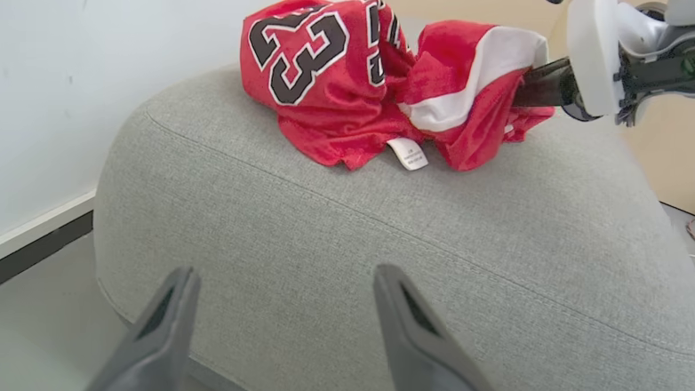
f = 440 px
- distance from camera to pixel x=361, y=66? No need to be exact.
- About 33 cm.
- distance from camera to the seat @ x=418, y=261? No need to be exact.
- About 32 cm.
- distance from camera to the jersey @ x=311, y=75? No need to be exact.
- About 34 cm.
